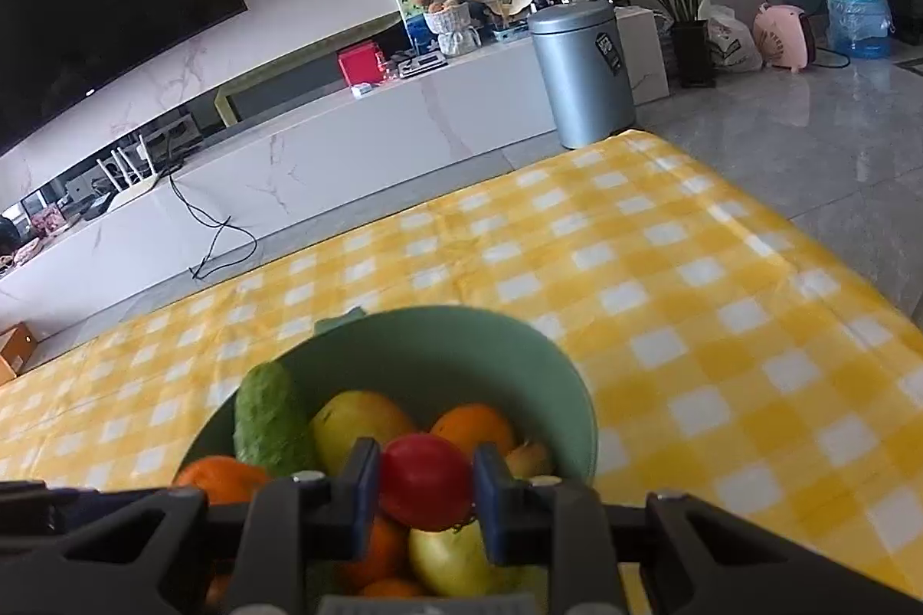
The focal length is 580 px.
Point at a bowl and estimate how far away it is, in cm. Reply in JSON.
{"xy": [434, 360], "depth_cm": 30.5}
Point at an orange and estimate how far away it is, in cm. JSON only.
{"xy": [468, 426], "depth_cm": 27.9}
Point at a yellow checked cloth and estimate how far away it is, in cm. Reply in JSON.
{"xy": [749, 377], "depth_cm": 28.5}
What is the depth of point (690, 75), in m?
1.693
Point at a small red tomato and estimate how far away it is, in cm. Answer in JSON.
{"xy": [426, 471], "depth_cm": 14.0}
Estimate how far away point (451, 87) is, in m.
1.631
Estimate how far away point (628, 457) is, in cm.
27.7
